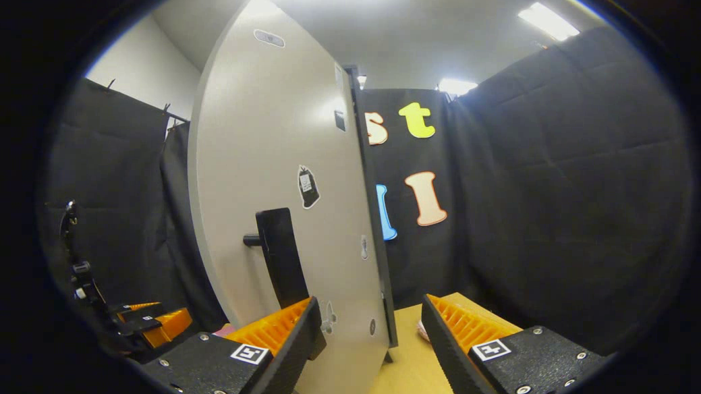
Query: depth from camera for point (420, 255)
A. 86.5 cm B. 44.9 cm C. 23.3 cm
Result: A. 86.5 cm
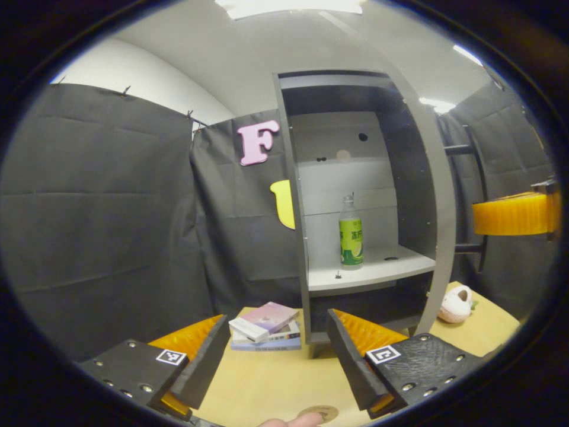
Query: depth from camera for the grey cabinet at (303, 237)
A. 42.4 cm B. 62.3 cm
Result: A. 42.4 cm
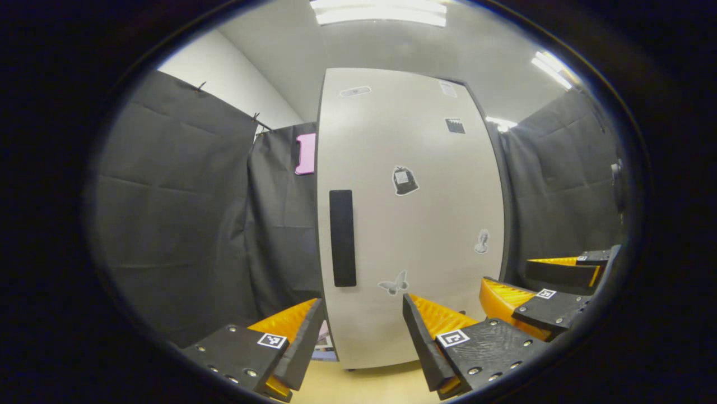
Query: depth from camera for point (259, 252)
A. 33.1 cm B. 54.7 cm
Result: B. 54.7 cm
